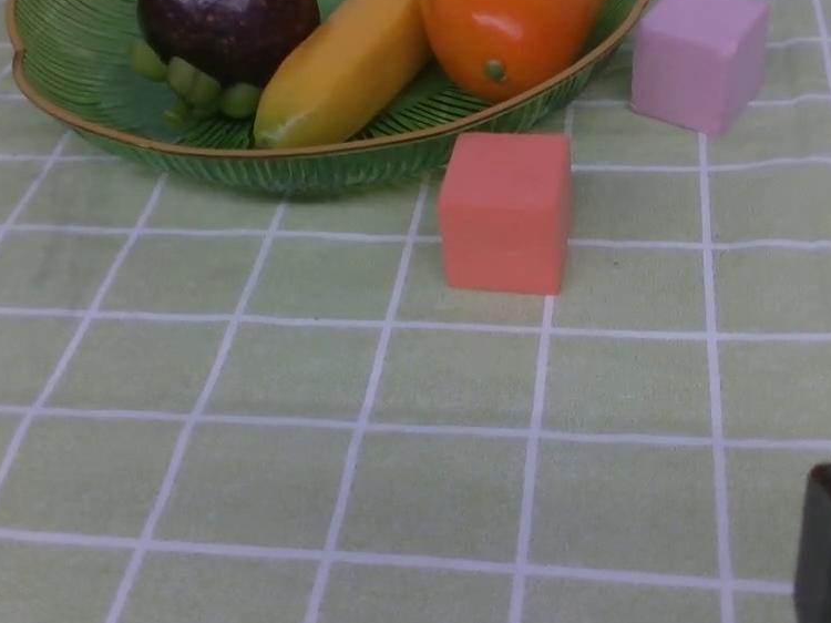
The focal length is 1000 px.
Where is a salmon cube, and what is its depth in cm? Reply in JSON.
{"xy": [505, 191], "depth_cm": 28.7}
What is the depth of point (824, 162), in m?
0.338
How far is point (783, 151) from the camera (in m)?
0.345
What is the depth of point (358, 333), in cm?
29.9
